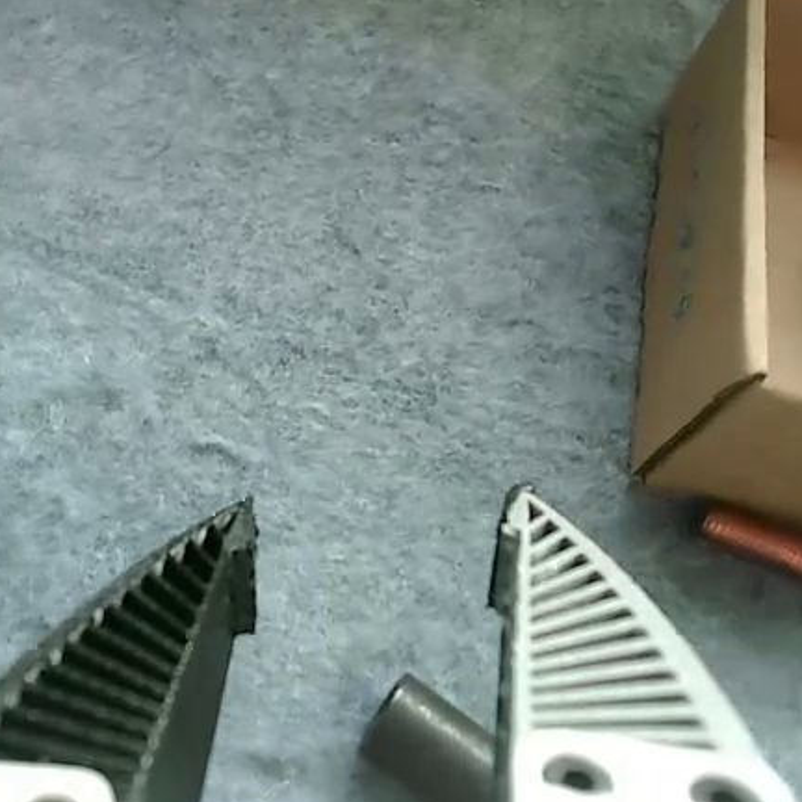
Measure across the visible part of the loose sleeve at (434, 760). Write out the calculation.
Real span: about 1.7 cm
Edge pixels: (414, 789), (467, 716)
Apparent span = sqrt((467 - 414)^2 + (789 - 716)^2) = 90 px
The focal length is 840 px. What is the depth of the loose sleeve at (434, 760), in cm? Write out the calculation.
Depth = focal length * real span / apparent span = 840 * 1.7 / 90 = 15.9 cm
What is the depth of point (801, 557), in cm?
19.5
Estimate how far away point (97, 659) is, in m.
0.09
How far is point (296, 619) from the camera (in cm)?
18.2
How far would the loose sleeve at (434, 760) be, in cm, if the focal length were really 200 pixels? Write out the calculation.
Depth = focal length * real span / apparent span = 200 * 1.7 / 90 = 3.8 cm
